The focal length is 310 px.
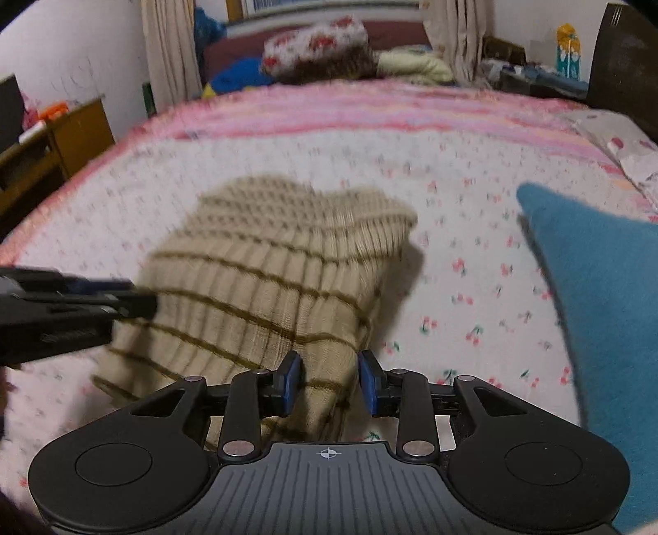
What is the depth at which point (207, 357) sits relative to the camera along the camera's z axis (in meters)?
0.159

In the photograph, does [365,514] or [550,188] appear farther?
[550,188]

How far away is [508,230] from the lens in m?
0.283

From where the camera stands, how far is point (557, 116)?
648mm

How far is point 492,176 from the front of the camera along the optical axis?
37.4cm

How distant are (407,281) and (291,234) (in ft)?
0.337

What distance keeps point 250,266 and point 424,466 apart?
0.495ft

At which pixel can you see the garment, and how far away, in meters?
[267,280], 0.173 meters

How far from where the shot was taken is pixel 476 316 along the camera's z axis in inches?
8.35

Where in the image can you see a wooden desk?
(53,140)

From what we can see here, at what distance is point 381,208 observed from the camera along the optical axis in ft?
0.728

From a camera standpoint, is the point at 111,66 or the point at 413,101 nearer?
the point at 413,101

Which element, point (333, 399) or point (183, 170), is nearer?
point (333, 399)

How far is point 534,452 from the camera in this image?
0.154 feet

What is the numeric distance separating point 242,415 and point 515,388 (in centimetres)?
17.8

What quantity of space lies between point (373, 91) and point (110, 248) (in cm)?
80.8

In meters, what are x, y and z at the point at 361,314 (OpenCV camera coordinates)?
(0.016, 0.017, 0.163)

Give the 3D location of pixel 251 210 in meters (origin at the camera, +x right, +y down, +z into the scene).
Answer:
(-0.066, -0.060, 0.244)

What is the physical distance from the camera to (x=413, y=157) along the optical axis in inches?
16.52
